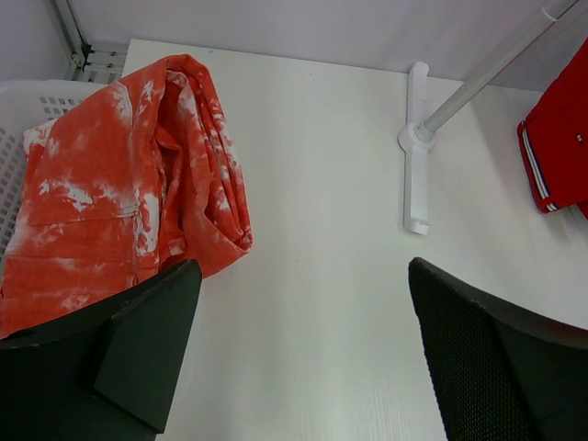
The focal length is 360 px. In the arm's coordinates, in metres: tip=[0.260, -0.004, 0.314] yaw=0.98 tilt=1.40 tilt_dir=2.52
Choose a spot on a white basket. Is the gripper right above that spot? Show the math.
White basket: pixel (29, 103)
Going straight down, the gripper lands at: (252, 368)
Error right in the image ≈ -0.288 m
Error up in the image ≈ 0.269 m
Image right, in the arm's axes = (cos(yaw), sin(yaw)) = (cos(0.98), sin(0.98)) = (0.557, 0.830)
Image up, in the arm's axes = (-sin(yaw), cos(yaw)) = (-0.830, 0.557)
Move = error right · image right + error up · image up = -0.288 · (0.557, 0.830) + 0.269 · (-0.830, 0.557) = (-0.384, -0.089) m
Target = tip + move = (0.260, -0.004) + (-0.384, -0.089) = (-0.124, -0.093) m
Distance to move = √((-0.384)² + (-0.089)²) = 0.394 m
Lined up (within 0.02 m)? 0.394 ≥ 0.02, so no
